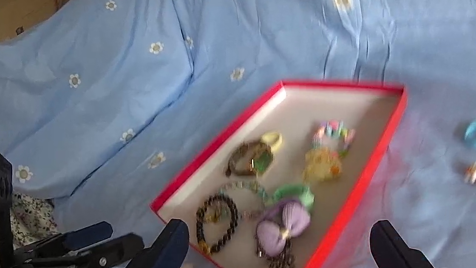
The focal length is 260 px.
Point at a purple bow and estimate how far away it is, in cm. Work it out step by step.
Position in the image: (273, 235)
Opposite edges: (259, 244), (302, 204)
Apparent size = √((302 − 259)² + (244 − 204)²) = 59 px
Physical size ≈ 4.9 cm
Distance from the camera = focal length × physical size / apparent size = 260 × 4.9 / 59 = 21.6 cm
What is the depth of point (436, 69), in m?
0.330
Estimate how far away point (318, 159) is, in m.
0.256
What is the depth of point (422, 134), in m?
0.261
